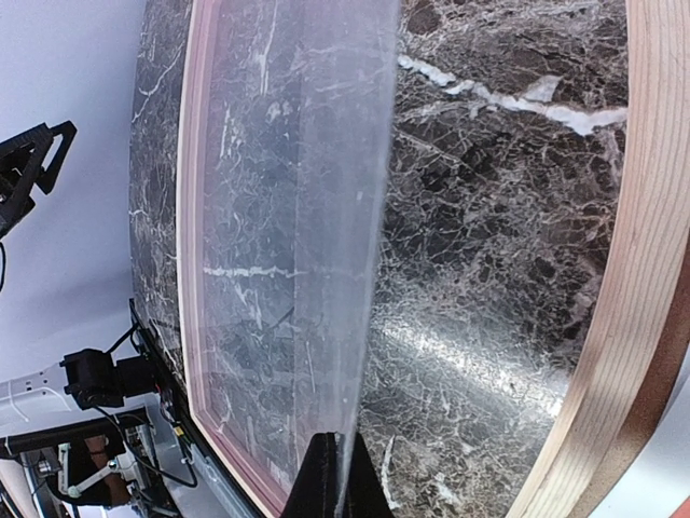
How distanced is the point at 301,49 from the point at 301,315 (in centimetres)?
15.1

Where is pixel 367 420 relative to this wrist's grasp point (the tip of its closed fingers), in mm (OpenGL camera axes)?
(16, -30, -83)

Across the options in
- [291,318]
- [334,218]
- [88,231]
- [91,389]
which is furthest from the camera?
[88,231]

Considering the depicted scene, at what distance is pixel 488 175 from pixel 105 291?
2.410 feet

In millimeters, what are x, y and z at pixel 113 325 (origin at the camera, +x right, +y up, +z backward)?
(-460, -136, -666)

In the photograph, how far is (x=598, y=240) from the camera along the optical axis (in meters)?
0.090

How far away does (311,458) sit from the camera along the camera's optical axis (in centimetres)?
7.6

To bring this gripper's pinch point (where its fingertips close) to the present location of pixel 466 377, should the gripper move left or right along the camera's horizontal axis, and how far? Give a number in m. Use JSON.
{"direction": "right", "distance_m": 0.050}

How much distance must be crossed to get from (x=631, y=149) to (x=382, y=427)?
157mm

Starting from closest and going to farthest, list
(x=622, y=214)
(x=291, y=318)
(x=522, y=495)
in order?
(x=622, y=214) < (x=522, y=495) < (x=291, y=318)

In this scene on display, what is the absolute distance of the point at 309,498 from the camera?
62 millimetres

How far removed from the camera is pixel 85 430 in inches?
25.38

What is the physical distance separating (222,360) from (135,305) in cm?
43.4

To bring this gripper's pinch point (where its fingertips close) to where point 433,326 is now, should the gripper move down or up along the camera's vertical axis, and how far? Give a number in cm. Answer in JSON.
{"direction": "up", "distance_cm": 2.6}

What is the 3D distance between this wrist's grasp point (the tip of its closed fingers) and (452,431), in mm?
68

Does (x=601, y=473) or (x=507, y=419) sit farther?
(x=507, y=419)

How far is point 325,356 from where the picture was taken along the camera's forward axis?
196 mm

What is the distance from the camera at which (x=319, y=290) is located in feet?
0.632

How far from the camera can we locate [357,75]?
0.154m

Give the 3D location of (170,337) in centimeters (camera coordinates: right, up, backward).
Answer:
(-21.6, -10.2, -44.6)

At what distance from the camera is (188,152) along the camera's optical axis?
0.941 ft

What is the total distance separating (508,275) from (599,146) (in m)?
0.052

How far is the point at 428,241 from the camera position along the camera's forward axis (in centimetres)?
13.9

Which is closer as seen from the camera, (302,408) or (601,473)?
(601,473)

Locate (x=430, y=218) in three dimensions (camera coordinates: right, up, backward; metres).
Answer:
(0.036, 0.016, -0.137)

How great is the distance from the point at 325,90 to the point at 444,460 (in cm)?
18.3
